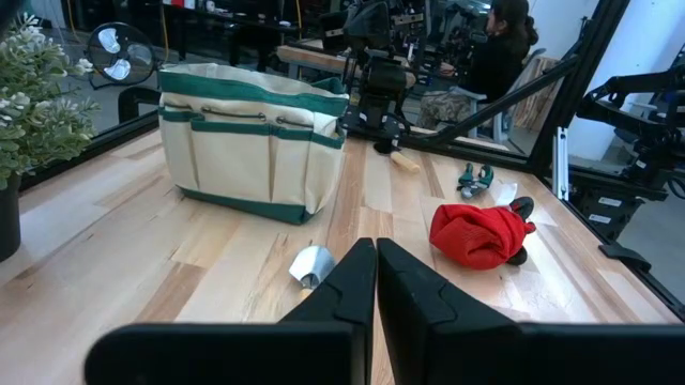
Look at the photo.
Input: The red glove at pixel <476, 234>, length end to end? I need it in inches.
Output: About 4.1 in.
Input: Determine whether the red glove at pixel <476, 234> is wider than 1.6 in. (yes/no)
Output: Yes.
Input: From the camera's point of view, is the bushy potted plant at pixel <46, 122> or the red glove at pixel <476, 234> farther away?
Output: The red glove.
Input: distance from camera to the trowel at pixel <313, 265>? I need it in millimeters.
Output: About 331 mm.
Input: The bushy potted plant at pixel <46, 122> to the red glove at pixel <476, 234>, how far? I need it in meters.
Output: About 0.390 m.
